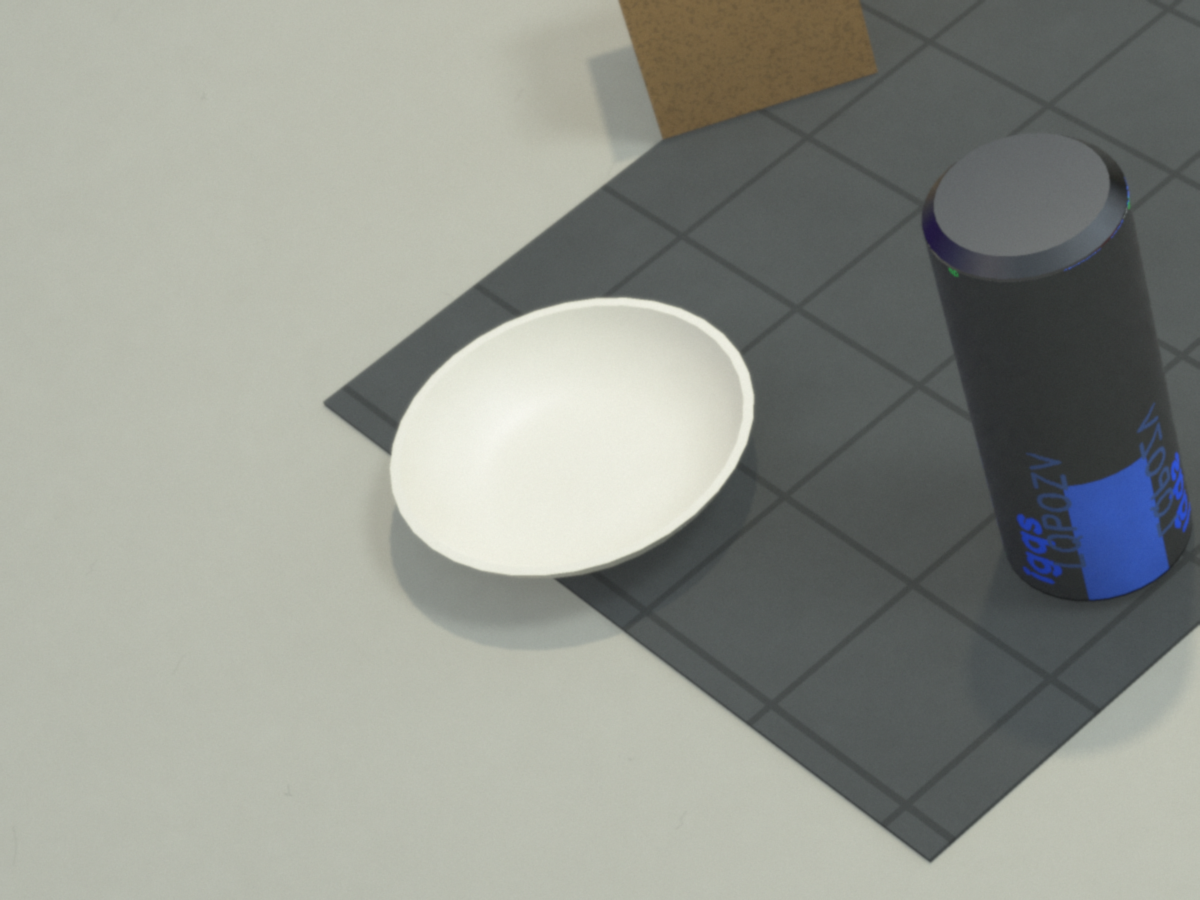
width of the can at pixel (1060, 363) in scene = 0.052 meters
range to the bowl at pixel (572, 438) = 1.074 meters
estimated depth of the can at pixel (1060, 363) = 0.914 meters
